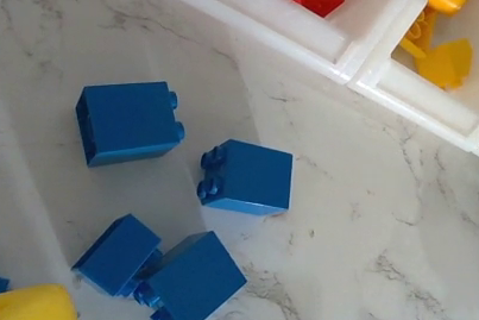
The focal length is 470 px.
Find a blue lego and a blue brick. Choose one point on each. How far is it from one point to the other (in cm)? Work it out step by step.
Blue lego: pixel (127, 124), depth ≈ 21.3 cm
Blue brick: pixel (199, 276), depth ≈ 21.8 cm
Offset in the image plane ≈ 7.8 cm
Depth offset = 21.8 - 21.3 = 0.5 cm
Distance = sqrt(offset in the image plane^2 + depth offset^2) = sqrt(7.8^2 + 0.5^2) = 7.8 cm
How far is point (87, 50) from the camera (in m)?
0.240
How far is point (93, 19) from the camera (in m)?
0.245
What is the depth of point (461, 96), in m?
0.361
